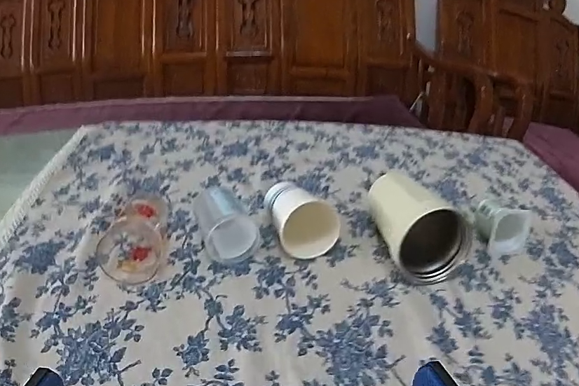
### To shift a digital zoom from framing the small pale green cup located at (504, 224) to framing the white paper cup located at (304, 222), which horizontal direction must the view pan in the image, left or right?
Left.

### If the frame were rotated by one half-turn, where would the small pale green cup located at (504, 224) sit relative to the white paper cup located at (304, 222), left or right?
Left.

